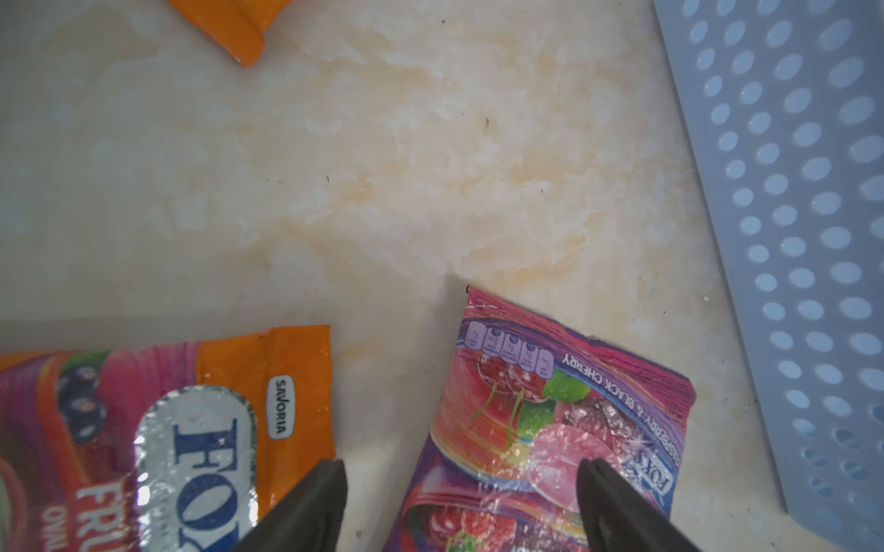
Q: Which way to the purple bag at (541, 430) from the tool tip, left or right?
A: right
